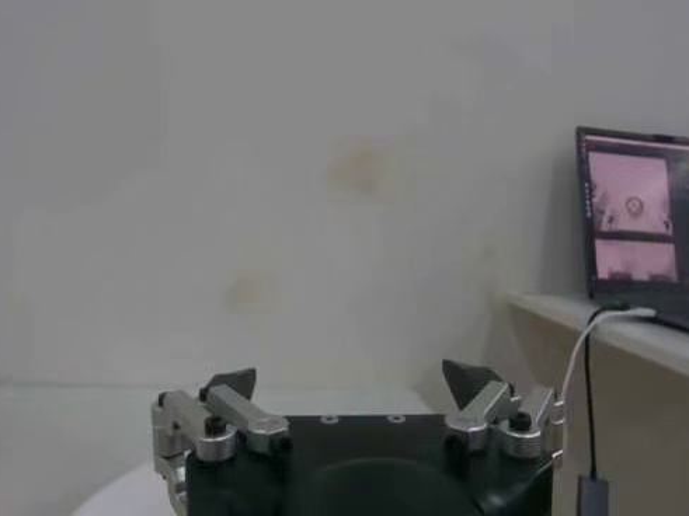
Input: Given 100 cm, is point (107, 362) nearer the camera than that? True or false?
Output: True
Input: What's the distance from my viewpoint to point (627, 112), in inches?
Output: 28.2 in
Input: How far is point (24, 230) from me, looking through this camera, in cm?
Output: 56.8 cm
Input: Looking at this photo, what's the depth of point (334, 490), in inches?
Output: 4.9 in
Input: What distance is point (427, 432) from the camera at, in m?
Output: 0.158 m
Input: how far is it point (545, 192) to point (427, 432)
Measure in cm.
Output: 62.9 cm
